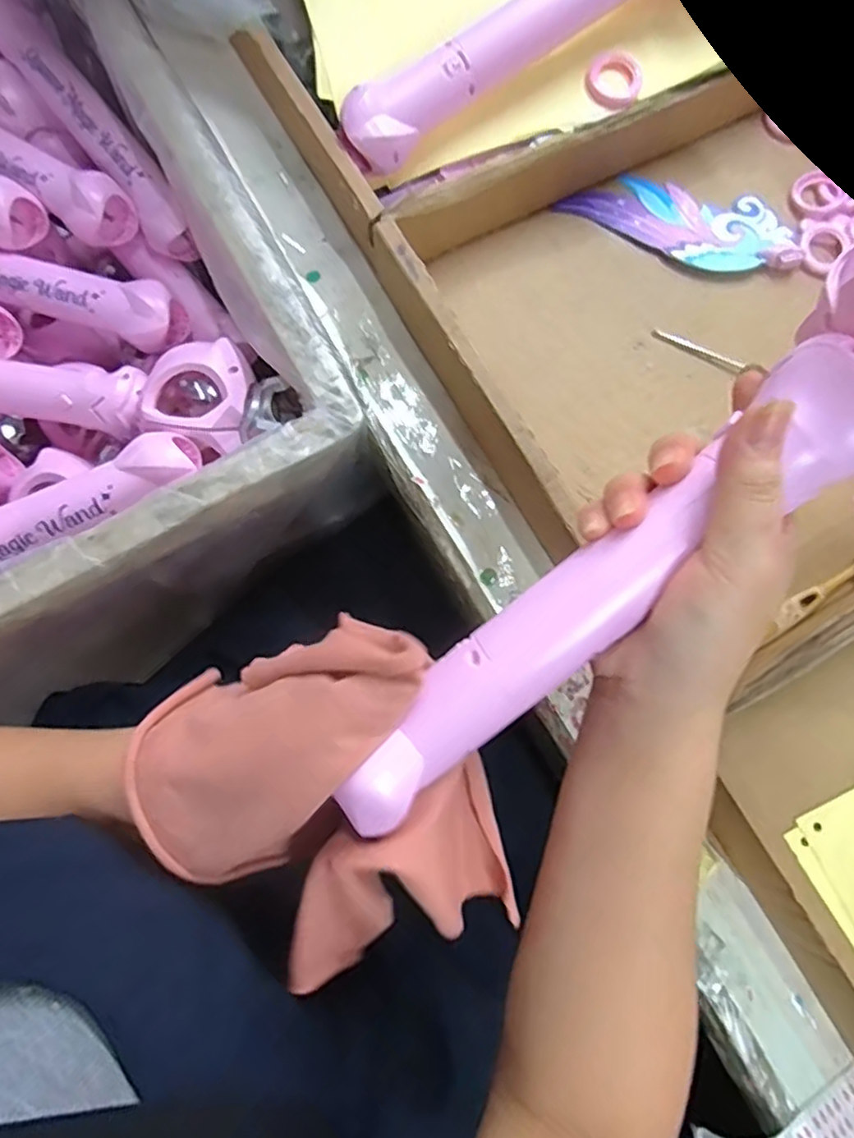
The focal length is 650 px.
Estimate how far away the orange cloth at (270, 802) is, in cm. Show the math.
Edges: (207, 672), (335, 977)
Physical size ≈ 14.4 cm
Size in pixels = √((335 - 207)² + (977 - 672)²) = 331 px
Distance from the camera = focal length · physical size / size in pixels = 650 · 14.4 / 331 = 28.3 cm
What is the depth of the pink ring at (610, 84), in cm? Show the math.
Edges: (614, 50), (614, 111)
Physical size ≈ 4.2 cm
Size in pixels = 111 - 50 = 61 px
Distance from the camera = focal length · physical size / size in pixels = 650 · 4.2 / 61 = 44.8 cm
